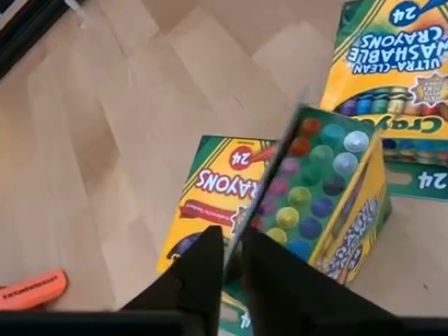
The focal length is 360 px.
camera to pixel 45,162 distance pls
I'd say 36.8 cm.

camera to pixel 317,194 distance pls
I'd say 11.6 cm.

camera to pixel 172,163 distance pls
I'd say 28.3 cm.

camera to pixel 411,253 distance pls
I'd say 18.5 cm.

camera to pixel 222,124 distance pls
I'd say 27.5 cm.

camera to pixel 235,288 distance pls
I'd say 10.5 cm.

